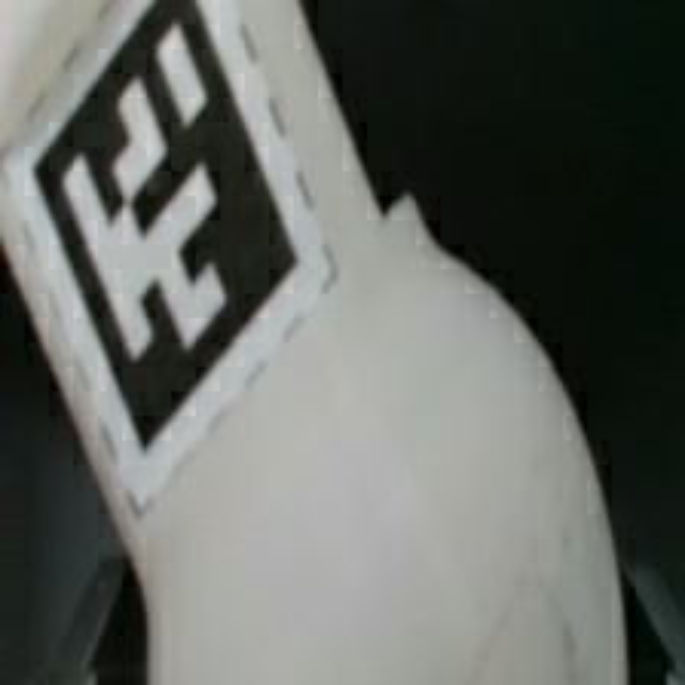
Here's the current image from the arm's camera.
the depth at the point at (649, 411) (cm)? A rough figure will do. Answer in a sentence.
Along the camera's viewing axis, the point at (649, 411) is 10 cm out.
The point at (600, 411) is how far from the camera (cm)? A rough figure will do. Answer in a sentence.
The point at (600, 411) lies at roughly 10 cm from the camera.
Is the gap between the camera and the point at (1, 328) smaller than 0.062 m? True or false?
false
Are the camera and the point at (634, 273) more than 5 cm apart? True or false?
true
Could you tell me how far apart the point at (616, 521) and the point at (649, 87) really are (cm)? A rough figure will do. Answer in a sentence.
The actual distance between the point at (616, 521) and the point at (649, 87) is close to 5 cm.
